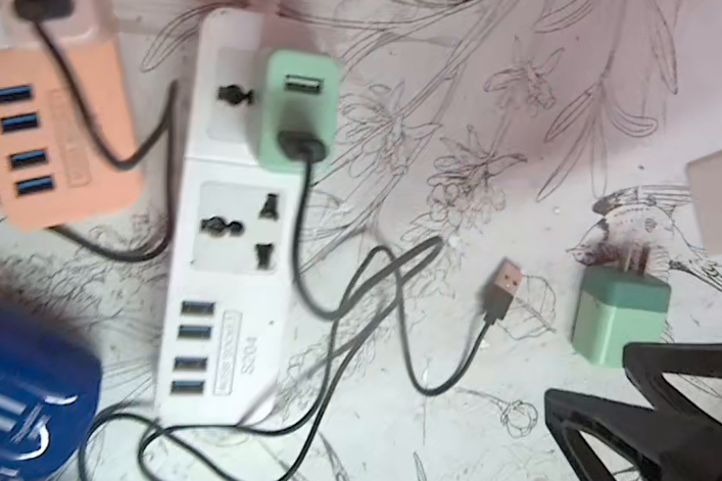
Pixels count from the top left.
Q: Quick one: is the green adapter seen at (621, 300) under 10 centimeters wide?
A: Yes
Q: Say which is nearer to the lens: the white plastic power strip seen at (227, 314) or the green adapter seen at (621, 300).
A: The white plastic power strip
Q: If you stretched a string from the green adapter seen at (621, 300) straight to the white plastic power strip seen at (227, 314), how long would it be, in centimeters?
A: Around 19.7 centimeters
